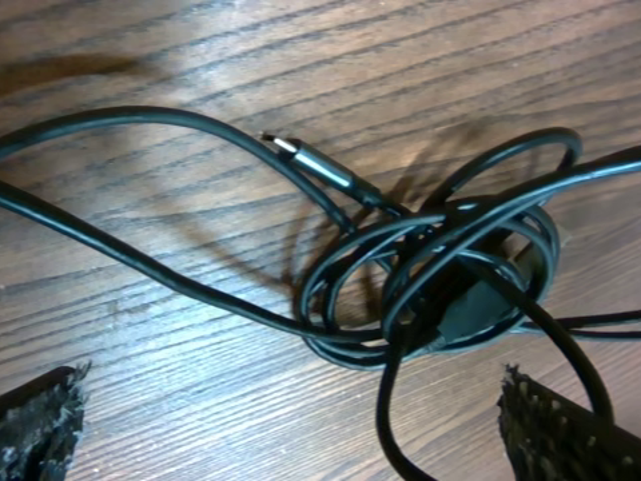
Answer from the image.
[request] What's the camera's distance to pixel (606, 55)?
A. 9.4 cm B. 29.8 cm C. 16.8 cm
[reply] C
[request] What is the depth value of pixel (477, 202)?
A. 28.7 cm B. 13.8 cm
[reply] B
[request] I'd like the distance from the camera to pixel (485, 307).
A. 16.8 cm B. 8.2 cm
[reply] A
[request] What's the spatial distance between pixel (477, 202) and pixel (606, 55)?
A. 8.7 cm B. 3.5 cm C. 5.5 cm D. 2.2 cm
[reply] A
